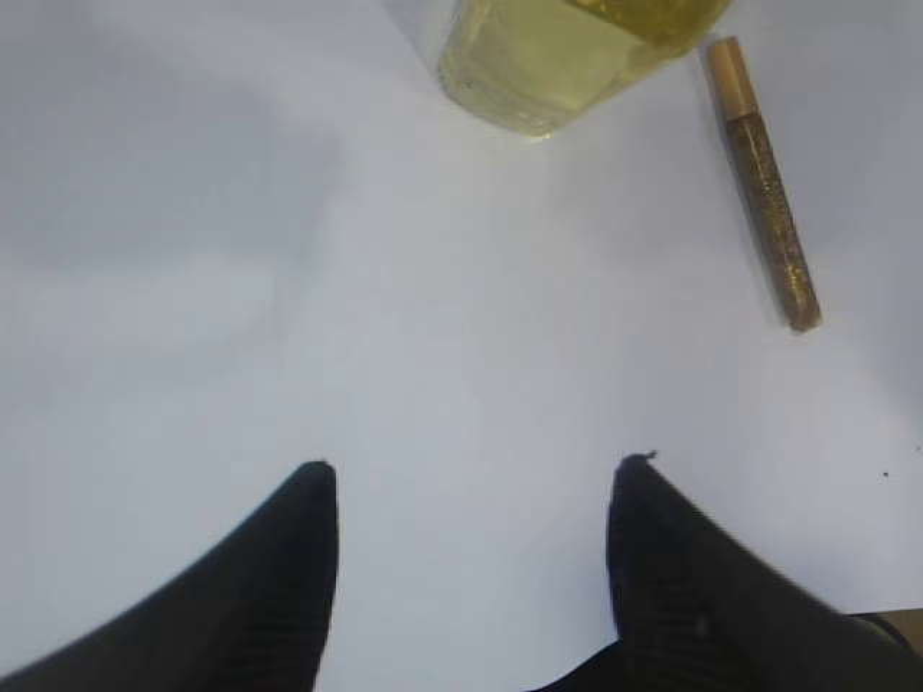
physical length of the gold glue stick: 5.1 in
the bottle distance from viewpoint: 7.5 in
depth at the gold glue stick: 11.9 in
